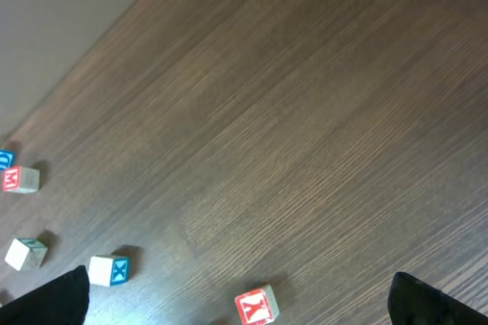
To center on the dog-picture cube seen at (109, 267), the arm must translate left.
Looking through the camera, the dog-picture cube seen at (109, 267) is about 34.2cm away.
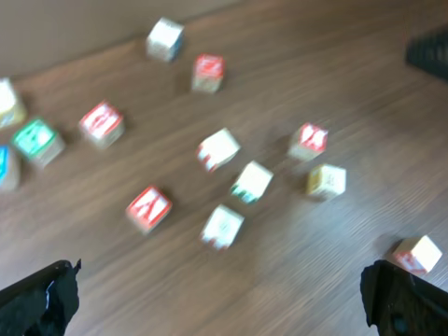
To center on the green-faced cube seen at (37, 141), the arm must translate left.
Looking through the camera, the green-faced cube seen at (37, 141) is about 29.2cm away.
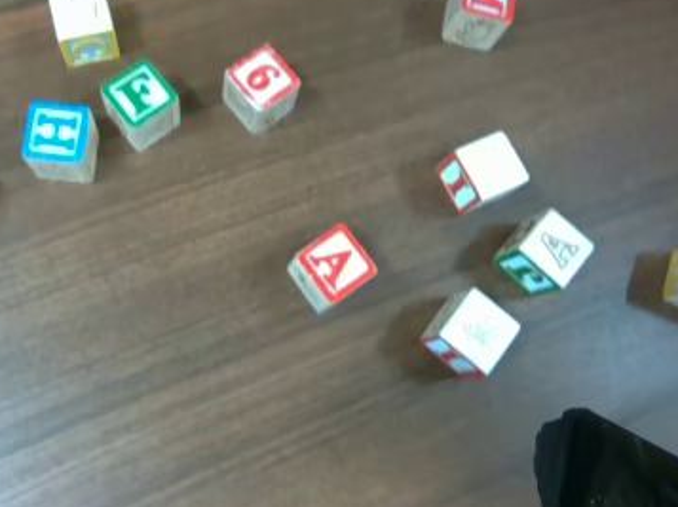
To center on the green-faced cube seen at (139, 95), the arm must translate left.
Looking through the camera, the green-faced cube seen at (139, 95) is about 31.3cm away.
